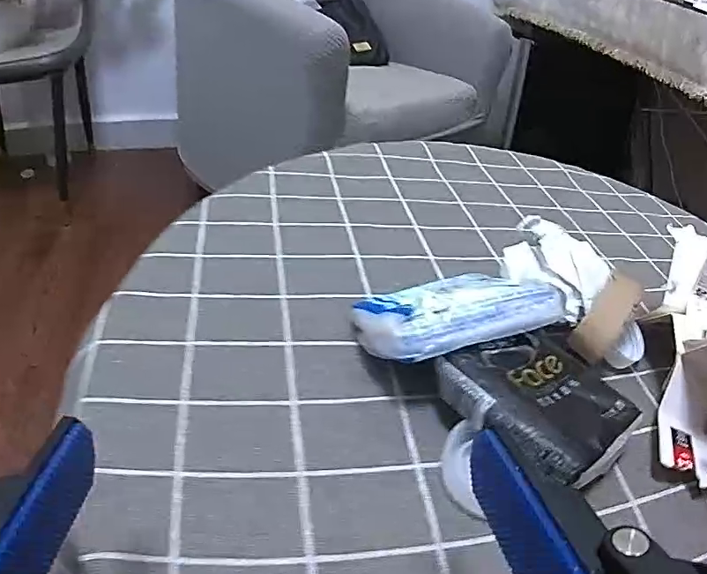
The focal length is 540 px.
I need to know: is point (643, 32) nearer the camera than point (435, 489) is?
No
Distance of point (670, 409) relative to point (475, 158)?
I get 26.8 centimetres.
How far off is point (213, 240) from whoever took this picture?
Somewhere near 27.8 centimetres.
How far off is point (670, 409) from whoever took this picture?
I'd say 20.1 centimetres.
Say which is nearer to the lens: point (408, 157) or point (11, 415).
Point (408, 157).
